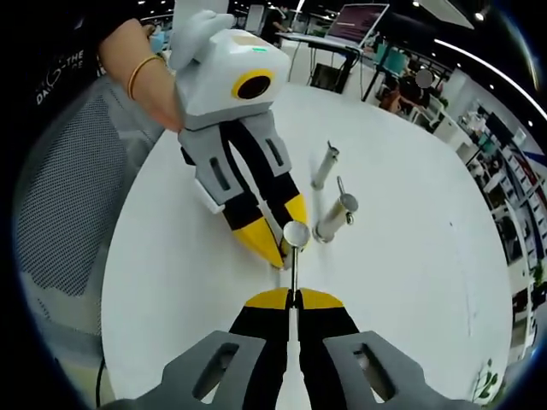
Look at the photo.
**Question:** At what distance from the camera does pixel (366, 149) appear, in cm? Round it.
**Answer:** Somewhere near 33 cm.

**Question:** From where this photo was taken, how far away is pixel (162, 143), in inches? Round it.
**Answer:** I'd estimate 9 in.

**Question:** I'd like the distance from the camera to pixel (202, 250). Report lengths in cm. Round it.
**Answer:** It's roughly 17 cm from the lens.

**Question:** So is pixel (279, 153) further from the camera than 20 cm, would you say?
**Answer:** Nope

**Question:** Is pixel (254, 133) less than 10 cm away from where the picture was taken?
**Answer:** Nope

